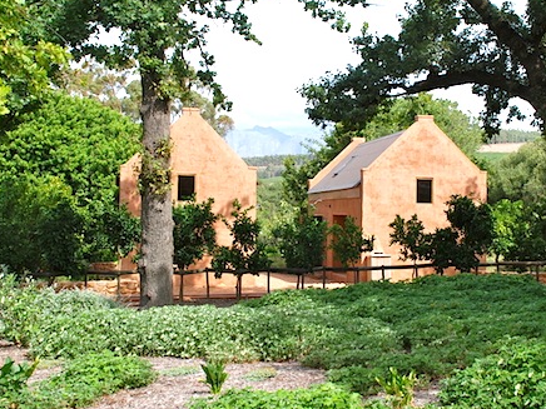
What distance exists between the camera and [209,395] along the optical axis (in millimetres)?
7614

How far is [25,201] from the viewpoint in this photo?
59.3 ft

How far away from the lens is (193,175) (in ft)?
85.5

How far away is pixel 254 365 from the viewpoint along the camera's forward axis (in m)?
9.77

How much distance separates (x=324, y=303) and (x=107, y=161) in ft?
59.7

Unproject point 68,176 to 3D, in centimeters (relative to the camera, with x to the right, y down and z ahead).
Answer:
(-811, -110, 2979)

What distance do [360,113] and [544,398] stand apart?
10744mm

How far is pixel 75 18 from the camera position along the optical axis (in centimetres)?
1359

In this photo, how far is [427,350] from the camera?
871 centimetres

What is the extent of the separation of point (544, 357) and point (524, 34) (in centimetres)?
1119

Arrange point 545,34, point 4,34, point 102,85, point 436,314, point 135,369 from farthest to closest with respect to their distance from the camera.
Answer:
point 102,85 > point 545,34 > point 436,314 > point 135,369 > point 4,34

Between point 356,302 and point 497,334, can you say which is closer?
point 497,334

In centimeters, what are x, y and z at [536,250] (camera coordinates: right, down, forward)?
(795, 140, 2226)

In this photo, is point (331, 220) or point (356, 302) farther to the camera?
point (331, 220)

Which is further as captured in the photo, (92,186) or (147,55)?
(92,186)

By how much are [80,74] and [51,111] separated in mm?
18612

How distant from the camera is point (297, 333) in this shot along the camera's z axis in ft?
35.0

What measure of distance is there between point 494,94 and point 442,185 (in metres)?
10.6

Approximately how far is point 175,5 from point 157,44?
0.84m

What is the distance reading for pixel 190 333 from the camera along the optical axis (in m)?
10.8

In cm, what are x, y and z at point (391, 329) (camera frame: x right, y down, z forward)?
(169, 178, 1060)

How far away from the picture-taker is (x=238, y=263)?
19.2m

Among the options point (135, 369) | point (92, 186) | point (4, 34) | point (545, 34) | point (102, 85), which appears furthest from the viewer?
point (102, 85)
